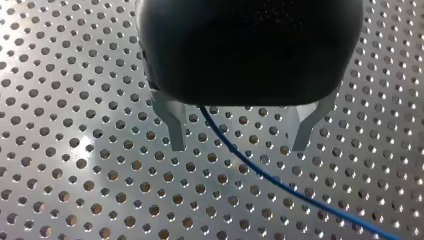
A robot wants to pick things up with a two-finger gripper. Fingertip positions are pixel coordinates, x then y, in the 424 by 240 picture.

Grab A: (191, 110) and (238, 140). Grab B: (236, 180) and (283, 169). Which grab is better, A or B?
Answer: A

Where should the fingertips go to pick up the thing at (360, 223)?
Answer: [[246, 194], [273, 155]]

